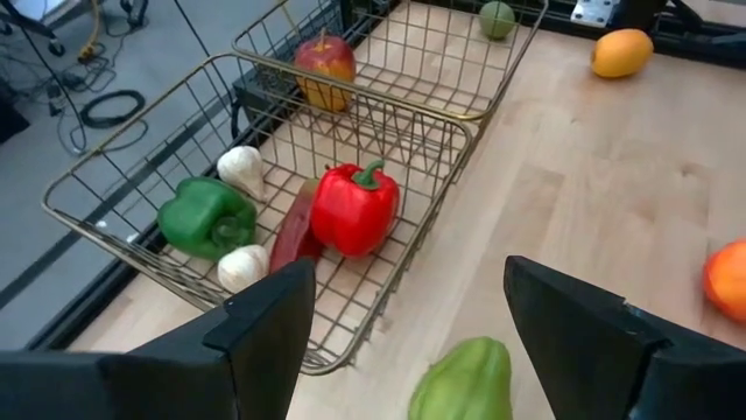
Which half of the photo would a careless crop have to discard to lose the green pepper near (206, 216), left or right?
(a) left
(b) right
(a) left
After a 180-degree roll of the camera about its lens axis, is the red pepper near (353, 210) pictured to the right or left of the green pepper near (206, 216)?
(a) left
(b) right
(a) left
